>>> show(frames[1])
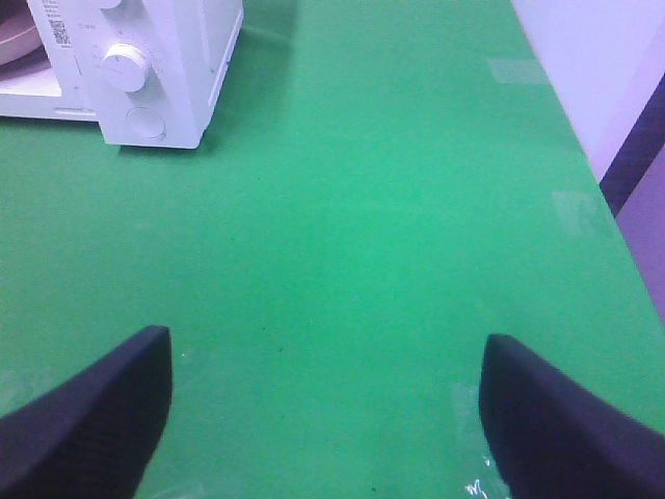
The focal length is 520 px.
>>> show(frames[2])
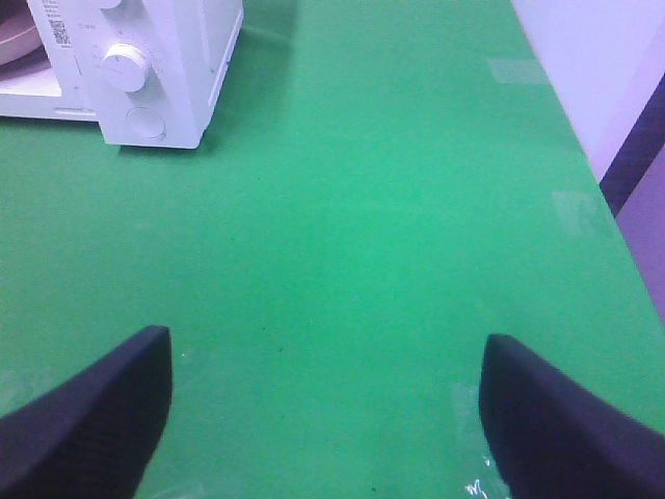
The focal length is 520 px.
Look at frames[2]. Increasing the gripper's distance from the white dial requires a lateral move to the right.
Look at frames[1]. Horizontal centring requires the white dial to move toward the right.
